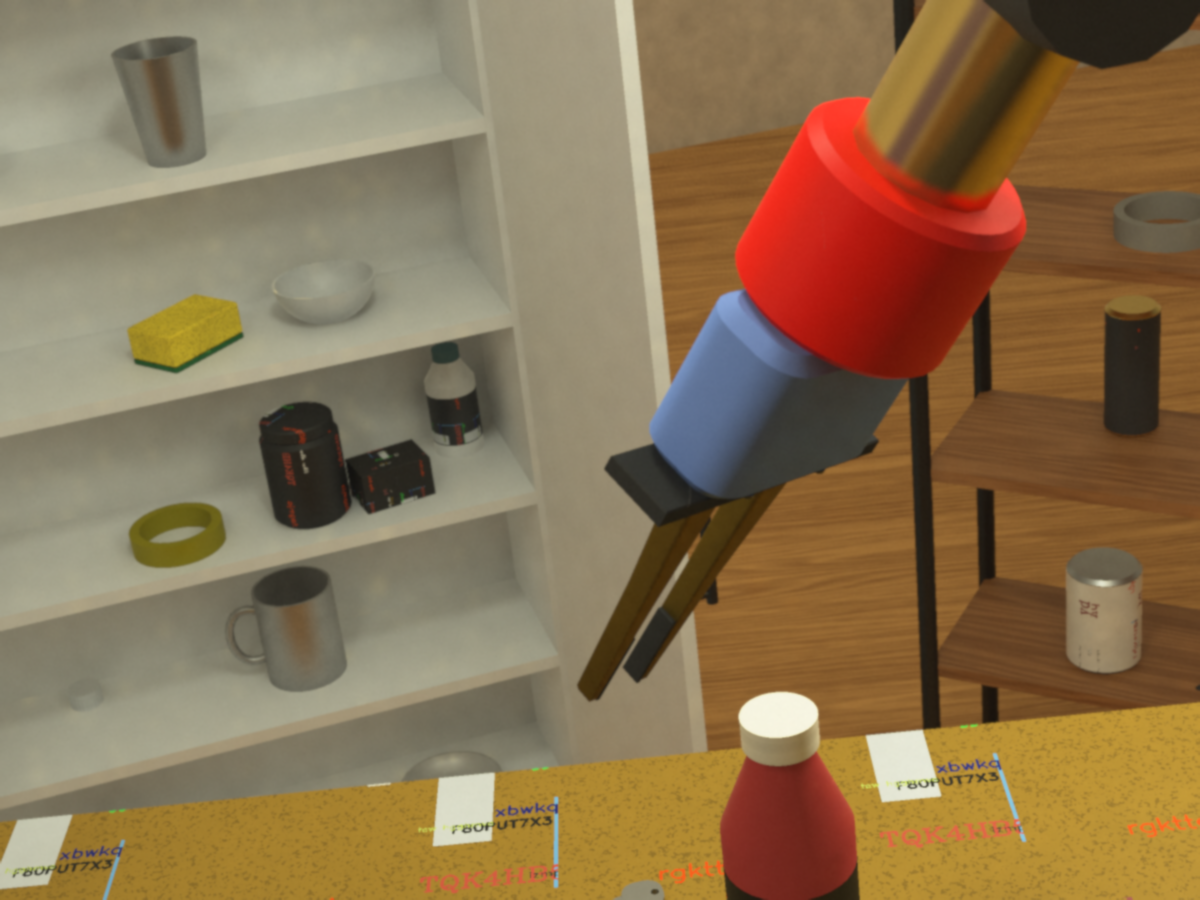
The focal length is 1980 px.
Which sits in front relative to the camera, the bottle near (786, 811) or the surface at (670, 467)?
The surface at (670, 467)
Find the difference in distance from the camera, the surface at (719, 130) versus the surface at (1018, 301). Measure in feet.
3.2 ft
distance camera the surface at (837, 1)
Measure in feet.
14.4 ft
Please report the distance between the lens and the surface at (98, 707). Measure in feet.
7.2 ft
